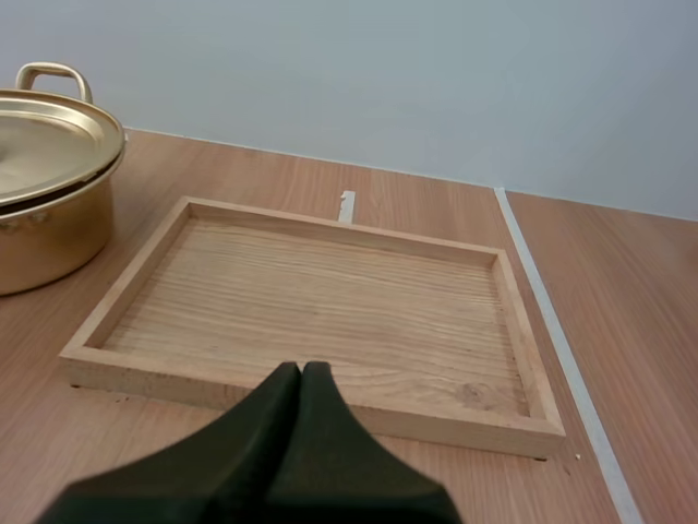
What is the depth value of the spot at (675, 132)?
Around 16.5 inches.

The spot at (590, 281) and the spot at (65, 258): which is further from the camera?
The spot at (590, 281).

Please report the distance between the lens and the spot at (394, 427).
Around 8.7 inches.

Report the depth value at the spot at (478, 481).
Around 8.4 inches.

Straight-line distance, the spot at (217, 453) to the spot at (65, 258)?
Around 10.4 inches.

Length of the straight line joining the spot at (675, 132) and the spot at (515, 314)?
Around 11.9 inches.

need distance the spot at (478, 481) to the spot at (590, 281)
Around 9.0 inches.

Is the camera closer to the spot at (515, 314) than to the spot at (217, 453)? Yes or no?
No.

